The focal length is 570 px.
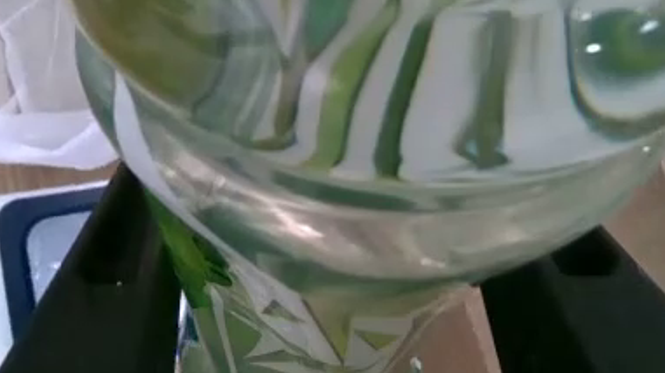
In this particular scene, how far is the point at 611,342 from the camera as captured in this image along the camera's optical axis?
7.6cm

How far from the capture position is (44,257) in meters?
0.248

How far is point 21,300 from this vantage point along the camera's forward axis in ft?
0.779

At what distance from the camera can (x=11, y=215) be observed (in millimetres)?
244

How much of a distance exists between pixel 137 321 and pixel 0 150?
0.202 metres

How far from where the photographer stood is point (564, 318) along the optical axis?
7.8 cm

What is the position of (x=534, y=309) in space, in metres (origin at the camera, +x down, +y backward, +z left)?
(0.017, -0.086, -0.028)

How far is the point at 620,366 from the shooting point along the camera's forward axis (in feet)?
0.241

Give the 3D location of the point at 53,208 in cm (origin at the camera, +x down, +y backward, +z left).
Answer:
(1.0, -25.5, 12.9)

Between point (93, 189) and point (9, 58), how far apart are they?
118 millimetres

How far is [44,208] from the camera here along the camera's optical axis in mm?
253

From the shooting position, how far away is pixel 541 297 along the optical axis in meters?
0.084

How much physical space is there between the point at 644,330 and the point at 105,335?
6.8cm

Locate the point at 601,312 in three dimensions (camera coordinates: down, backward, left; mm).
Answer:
(16, -80, -34)

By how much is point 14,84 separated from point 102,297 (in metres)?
0.292

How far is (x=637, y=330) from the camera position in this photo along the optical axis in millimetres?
78
